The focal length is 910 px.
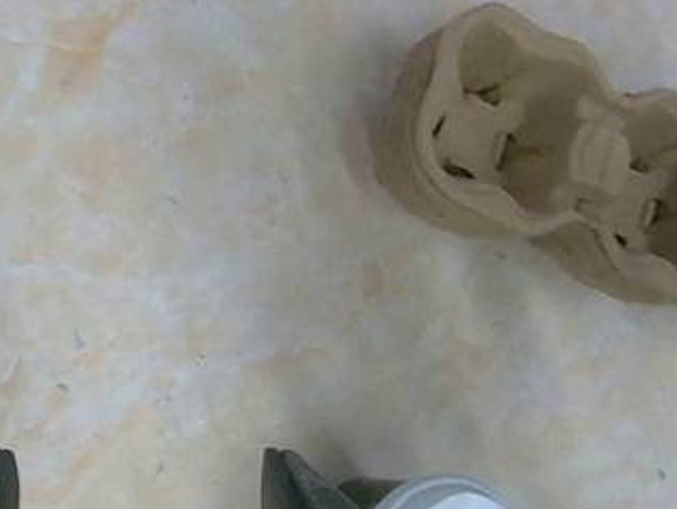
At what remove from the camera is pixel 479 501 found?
17.34 inches

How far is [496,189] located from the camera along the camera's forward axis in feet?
1.610

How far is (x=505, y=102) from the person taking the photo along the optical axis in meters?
0.543

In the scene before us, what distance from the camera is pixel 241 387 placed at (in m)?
0.499

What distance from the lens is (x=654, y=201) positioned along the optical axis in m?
0.589

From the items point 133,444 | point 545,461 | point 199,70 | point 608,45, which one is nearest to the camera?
point 133,444

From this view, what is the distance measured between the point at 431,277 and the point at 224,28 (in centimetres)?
18.6

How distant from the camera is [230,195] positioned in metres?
0.508

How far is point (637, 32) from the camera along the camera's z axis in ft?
2.128

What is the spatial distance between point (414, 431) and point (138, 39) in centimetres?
27.2

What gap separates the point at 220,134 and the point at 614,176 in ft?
0.681

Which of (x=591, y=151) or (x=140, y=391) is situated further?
(x=591, y=151)

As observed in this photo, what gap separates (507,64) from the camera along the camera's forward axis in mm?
516

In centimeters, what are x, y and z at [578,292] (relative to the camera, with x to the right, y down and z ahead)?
(14.4, 2.6, 60.9)

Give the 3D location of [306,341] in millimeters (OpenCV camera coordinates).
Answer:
(-19, 49, 520)

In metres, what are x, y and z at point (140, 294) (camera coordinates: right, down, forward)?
(-0.106, 0.021, 0.478)

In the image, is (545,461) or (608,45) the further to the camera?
(608,45)

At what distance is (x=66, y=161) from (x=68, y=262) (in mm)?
53

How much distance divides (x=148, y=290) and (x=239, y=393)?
7.6 cm

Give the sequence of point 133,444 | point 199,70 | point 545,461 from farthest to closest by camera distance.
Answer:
point 545,461
point 199,70
point 133,444

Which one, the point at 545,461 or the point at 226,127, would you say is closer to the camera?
the point at 226,127

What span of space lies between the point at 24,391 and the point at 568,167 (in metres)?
0.303

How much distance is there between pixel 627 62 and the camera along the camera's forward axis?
0.642m
